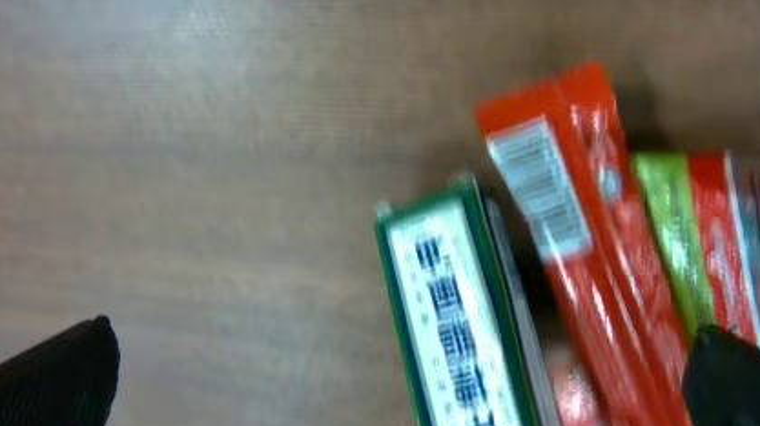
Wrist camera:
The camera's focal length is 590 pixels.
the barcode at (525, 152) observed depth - 150 mm
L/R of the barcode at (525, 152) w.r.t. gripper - Right
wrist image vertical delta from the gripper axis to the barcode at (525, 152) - Up 5 mm
